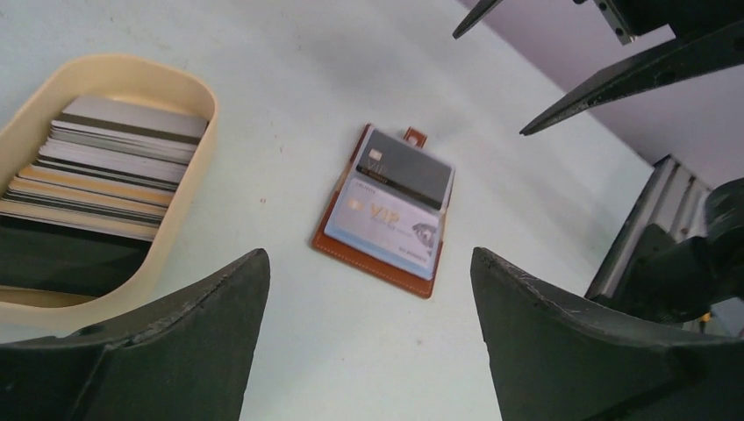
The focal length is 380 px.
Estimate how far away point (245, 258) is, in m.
0.129
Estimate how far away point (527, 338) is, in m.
0.096
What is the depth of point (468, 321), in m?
0.306
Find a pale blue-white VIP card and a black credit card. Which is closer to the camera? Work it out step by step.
Pale blue-white VIP card: pixel (383, 225), depth ≈ 31.4 cm
Black credit card: pixel (394, 162), depth ≈ 35.3 cm
Depths: 31.4 < 35.3
Closer: pale blue-white VIP card
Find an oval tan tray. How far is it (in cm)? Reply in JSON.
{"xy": [117, 76], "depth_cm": 28.0}
